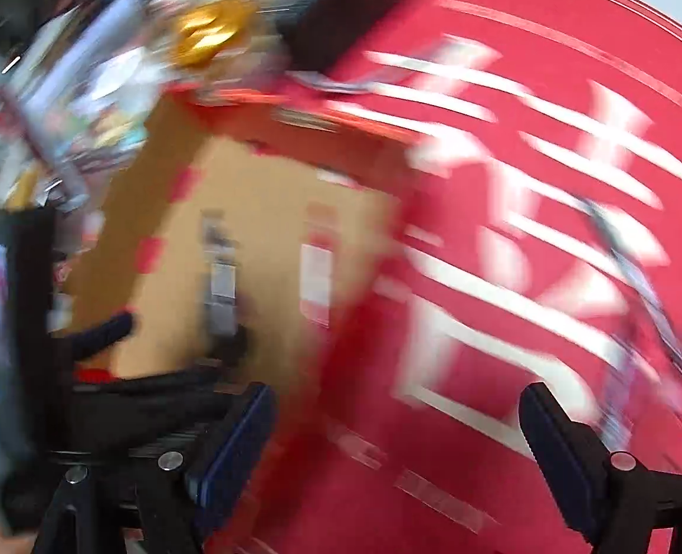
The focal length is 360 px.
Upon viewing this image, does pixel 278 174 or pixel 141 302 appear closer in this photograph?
pixel 278 174

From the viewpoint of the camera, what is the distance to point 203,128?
0.324 meters

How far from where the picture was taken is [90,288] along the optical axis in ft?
0.962

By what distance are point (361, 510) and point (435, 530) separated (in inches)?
2.14

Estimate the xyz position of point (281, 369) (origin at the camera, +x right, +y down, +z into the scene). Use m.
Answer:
(-0.044, 0.066, 0.255)

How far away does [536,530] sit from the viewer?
0.175m

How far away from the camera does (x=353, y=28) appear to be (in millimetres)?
284

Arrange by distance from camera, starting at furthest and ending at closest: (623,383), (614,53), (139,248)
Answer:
(139,248) → (614,53) → (623,383)

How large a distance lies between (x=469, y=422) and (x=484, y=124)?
0.704 ft

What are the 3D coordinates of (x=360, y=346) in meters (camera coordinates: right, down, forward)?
(0.013, 0.047, 0.243)

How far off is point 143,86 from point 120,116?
110 millimetres

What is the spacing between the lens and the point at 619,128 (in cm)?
20.4

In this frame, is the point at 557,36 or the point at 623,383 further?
the point at 557,36

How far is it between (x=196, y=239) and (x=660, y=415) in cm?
39.1

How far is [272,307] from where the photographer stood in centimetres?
26.7

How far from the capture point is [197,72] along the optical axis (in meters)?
0.271

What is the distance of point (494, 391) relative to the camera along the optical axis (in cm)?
20.7

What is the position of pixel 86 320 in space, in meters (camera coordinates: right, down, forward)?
(-0.258, 0.039, 0.298)

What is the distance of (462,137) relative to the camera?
0.806 feet

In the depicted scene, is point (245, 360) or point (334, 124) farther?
point (245, 360)

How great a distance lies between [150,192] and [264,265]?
154 millimetres

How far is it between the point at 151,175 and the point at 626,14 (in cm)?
50.6

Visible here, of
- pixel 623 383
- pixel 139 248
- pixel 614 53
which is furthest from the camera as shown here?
pixel 139 248
